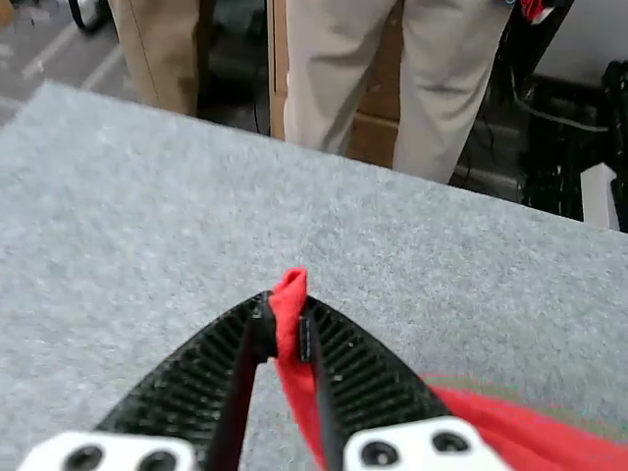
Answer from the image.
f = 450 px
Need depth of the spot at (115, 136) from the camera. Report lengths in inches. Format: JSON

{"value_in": 22.2}

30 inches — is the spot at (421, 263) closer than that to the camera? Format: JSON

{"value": true}

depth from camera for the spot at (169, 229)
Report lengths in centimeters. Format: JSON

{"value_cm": 48.3}

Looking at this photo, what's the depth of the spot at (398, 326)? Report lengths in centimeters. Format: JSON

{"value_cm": 41.6}

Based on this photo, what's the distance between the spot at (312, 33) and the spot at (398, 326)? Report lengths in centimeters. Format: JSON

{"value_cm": 46.4}

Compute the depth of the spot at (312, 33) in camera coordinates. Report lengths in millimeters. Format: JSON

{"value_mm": 668}

